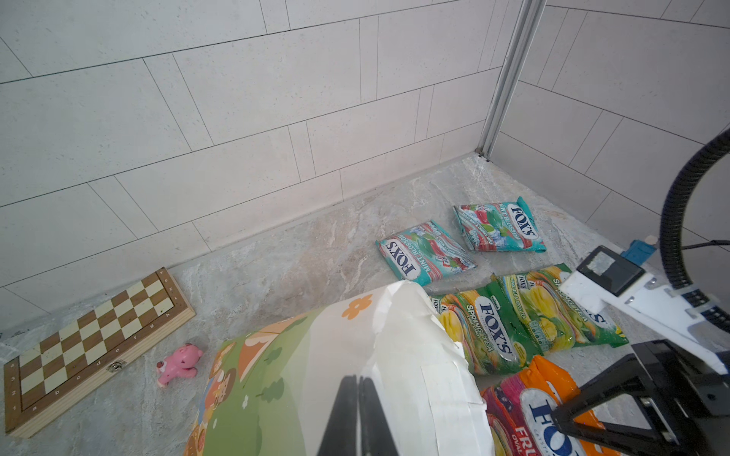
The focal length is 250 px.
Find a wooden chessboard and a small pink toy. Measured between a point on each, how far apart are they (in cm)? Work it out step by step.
Wooden chessboard: at (64, 368), depth ≈ 38.0 cm
Small pink toy: at (178, 363), depth ≈ 37.7 cm
Gap in the image plane ≈ 17.6 cm
Depth gap = 38.0 - 37.7 = 0.3 cm
Total distance = sqrt(gap in the image plane^2 + depth gap^2) = sqrt(17.6^2 + 0.3^2) = 17.6 cm
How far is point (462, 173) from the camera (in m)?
0.68
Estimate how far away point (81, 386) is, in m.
0.37
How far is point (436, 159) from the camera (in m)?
0.73
